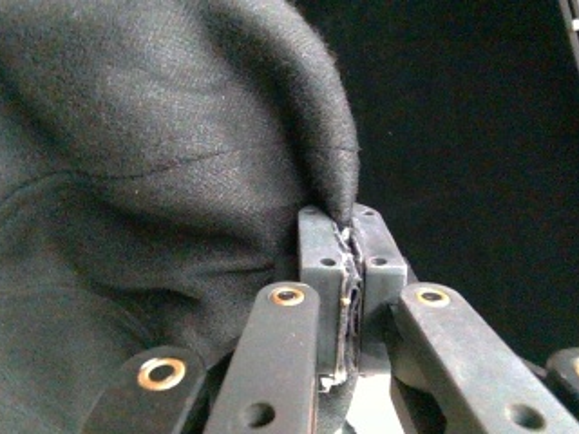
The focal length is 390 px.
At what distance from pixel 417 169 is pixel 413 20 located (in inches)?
19.06

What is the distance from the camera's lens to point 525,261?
116.0 centimetres

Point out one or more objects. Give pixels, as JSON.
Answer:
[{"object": "cloth", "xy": [118, 201]}]

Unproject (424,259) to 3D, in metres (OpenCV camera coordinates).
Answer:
(0.469, 0.148, 1.351)

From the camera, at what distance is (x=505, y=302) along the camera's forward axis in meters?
1.207

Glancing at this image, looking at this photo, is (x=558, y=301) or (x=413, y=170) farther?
(x=413, y=170)

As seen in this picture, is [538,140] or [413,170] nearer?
[538,140]

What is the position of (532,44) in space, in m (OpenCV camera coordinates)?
(0.689, -0.489, 1.080)

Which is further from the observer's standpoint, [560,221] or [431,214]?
[431,214]

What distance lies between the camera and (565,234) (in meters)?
1.085

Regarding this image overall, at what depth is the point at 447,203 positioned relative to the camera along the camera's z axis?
1.279 meters

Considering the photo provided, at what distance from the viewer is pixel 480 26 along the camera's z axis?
1.153 meters

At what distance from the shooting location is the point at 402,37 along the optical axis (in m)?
1.295

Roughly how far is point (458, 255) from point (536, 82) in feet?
1.856

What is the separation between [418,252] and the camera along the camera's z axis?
136.0 centimetres

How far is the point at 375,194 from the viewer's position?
1.434 m

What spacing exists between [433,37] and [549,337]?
3.271 feet

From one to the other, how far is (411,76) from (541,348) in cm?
95.1
